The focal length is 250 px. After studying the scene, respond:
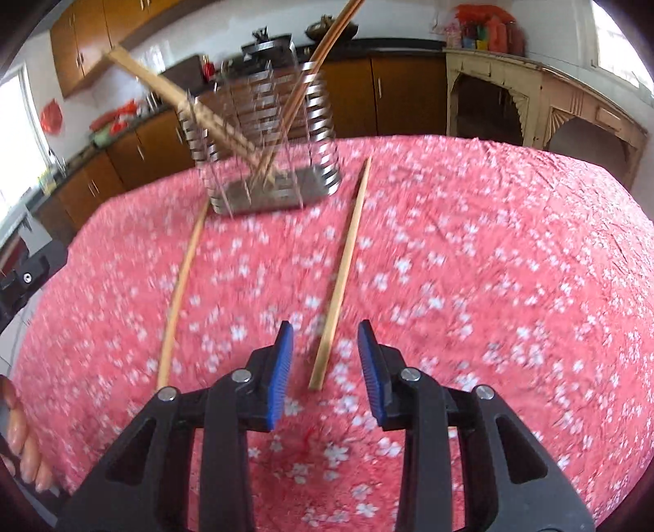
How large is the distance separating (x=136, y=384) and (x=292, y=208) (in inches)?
7.99

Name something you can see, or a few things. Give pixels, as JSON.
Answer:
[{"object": "cream wooden sideboard", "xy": [543, 102]}]

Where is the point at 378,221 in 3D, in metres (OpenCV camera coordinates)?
(0.042, -0.037, 0.200)

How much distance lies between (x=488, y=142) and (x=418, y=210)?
9.70 inches

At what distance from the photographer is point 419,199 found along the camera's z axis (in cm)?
21.5

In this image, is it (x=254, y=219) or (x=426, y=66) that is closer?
(x=254, y=219)

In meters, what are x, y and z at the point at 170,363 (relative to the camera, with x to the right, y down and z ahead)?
(-0.106, 0.066, 0.138)

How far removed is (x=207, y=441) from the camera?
4.7cm

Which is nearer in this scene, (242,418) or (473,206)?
(242,418)

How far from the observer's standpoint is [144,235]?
25.5 centimetres

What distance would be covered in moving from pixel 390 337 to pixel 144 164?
6.081 feet

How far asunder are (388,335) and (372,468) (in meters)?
0.074

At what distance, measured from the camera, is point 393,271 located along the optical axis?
0.164 metres

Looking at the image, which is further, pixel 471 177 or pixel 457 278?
pixel 471 177

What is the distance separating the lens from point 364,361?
97 mm

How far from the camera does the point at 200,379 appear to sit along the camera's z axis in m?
0.130

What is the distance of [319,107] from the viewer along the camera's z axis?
0.184 m

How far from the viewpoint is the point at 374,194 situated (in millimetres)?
226
